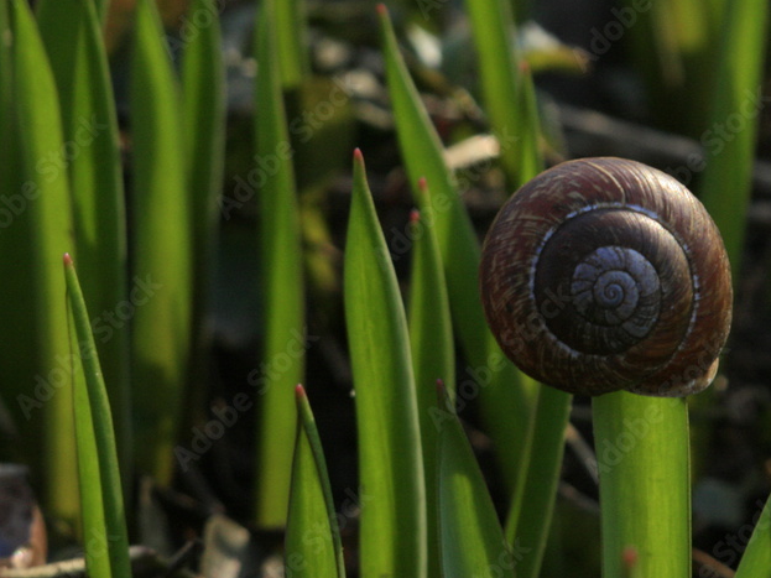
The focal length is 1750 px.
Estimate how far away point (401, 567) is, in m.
0.160
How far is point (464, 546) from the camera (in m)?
0.144
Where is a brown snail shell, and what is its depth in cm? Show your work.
Pixel: (607, 281)
Endpoints: (498, 217), (720, 345)
Span in the image = √((720 − 498)² + (345 − 217)²) = 256 px
Physical span ≈ 2.1 cm
Distance = focal length × physical span / span in the image = 1750 × 2.1 / 256 = 14.4 cm
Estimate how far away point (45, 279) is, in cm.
17.8
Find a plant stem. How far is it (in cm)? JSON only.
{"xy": [649, 524], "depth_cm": 14.8}
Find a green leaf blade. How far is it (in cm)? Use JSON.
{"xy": [42, 251], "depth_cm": 17.6}
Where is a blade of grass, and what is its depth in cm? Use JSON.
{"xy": [277, 279], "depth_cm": 18.3}
